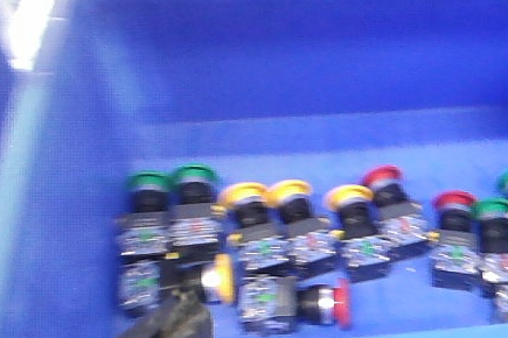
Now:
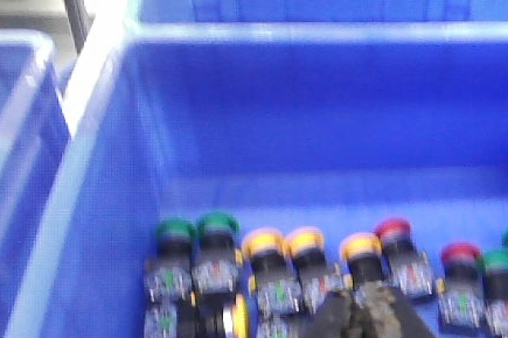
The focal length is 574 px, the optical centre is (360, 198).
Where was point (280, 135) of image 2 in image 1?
[258, 77]
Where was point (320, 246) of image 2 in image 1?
[306, 198]
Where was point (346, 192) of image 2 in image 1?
[331, 137]
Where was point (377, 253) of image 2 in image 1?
[367, 205]
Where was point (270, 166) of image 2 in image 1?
[248, 110]
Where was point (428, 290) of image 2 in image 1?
[420, 243]
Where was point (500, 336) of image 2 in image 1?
[495, 289]
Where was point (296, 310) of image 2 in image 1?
[283, 269]
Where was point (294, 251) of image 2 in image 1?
[279, 204]
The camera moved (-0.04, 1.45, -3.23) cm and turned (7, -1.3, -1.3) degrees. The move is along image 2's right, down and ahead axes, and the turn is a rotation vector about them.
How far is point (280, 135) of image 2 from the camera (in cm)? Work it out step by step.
Match in image 1: (258, 77)
Lens distortion: small
With the camera's turn undone = (258, 77) rotated by (-7, 1.3, 1.3) degrees = (275, 147)
Disparity in y = 147 - 135 = 12 px
Pixels from centre = 147 - 198 = -51 px
Depth = (focal length * move down - pixels from centre * move ahead) / disparity = (574 * 1.45 - (-51) * (-3.23)) / 12 = (832.3 - 164.73) / 12 = 667.57 / 12 = 55.6 cm
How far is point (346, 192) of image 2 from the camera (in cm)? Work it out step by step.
Match in image 1: (331, 137)
Lens distortion: small
With the camera's turn undone = (331, 137) rotated by (-7, 1.3, 1.3) degrees = (345, 207)
Disparity in y = 207 - 192 = 15 px
Pixels from centre = 207 - 198 = 9 px
Depth = (focal length * move down - pixels from centre * move ahead) / disparity = (574 * 1.45 - 9 * (-3.23)) / 15 = (832.3 - (-29.07)) / 15 = 861.37 / 15 = 57.4 cm
